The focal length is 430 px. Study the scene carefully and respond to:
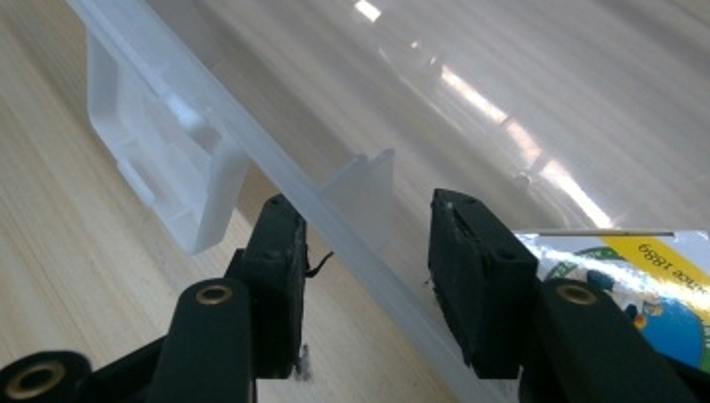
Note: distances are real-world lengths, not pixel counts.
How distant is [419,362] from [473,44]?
0.14 metres

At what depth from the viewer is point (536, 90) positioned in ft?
0.62

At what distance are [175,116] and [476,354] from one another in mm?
75

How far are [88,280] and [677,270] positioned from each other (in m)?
0.21

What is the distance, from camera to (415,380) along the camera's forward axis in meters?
0.16

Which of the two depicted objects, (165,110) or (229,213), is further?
(229,213)

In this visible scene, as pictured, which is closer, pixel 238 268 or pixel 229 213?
pixel 238 268

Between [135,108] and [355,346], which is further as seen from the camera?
[355,346]

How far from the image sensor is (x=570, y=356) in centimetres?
5.9

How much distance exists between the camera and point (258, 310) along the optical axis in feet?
0.24

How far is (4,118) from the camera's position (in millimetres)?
211

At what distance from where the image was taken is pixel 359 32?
20.4 centimetres

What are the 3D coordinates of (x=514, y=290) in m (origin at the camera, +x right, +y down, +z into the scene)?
(0.027, 0.015, 0.074)

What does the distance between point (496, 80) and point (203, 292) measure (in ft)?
0.54

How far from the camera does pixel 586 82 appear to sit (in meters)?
0.19

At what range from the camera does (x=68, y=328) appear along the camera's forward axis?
18.1cm

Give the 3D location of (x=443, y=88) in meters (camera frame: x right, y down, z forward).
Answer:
(0.039, -0.050, 0.193)
